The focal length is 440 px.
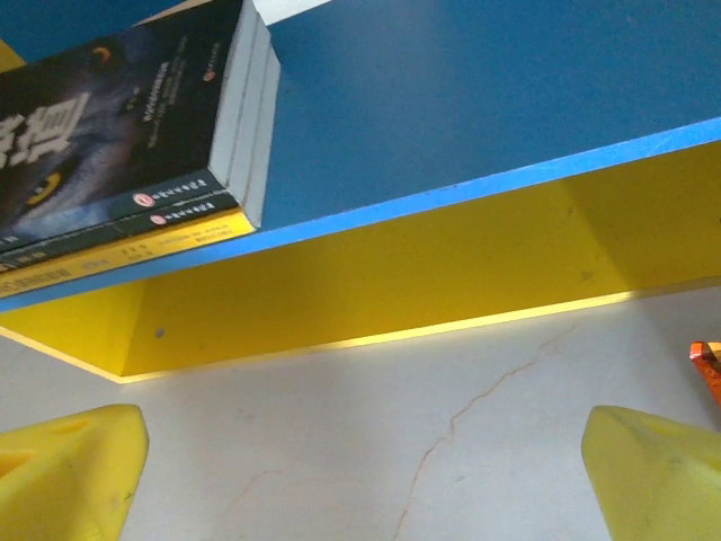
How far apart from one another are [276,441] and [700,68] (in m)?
0.305

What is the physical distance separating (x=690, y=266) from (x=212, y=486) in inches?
13.37

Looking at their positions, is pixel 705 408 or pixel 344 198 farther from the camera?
pixel 705 408

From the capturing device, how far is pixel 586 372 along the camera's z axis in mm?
261

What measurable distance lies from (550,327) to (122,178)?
257mm

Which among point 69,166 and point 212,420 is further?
point 212,420

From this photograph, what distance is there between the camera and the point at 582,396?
25.5cm

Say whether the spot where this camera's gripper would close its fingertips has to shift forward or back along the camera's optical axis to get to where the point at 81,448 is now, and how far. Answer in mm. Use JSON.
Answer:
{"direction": "back", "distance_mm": 19}

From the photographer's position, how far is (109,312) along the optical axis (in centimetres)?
37.6

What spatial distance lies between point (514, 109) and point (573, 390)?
0.166m

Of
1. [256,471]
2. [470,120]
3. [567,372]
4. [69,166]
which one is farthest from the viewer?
[256,471]

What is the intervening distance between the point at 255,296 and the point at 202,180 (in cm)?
19.2

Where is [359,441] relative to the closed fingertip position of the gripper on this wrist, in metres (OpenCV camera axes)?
(0.000, 0.077, 0.193)

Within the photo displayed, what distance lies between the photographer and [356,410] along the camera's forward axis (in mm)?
298

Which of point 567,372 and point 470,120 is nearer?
point 470,120

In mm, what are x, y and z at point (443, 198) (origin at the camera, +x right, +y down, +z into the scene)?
(37, -31, 192)

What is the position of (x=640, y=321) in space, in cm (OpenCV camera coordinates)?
(17.1, 3.1, 26.5)

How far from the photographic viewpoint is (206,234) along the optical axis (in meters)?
0.211

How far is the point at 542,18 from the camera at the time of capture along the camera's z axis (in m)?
0.212

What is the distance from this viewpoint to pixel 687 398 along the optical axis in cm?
23.7

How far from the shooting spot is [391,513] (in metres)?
0.258

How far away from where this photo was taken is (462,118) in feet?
0.662

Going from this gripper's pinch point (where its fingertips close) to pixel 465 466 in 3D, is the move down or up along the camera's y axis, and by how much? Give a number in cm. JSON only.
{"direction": "down", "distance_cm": 8.1}

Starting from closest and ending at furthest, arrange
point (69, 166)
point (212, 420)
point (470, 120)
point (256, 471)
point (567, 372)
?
point (470, 120), point (69, 166), point (567, 372), point (256, 471), point (212, 420)

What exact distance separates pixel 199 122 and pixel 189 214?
0.138 ft

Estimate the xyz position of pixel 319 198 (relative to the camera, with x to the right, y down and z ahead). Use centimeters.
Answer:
(-1.8, -3.3, 20.8)

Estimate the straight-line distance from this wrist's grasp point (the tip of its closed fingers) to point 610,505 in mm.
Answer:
50
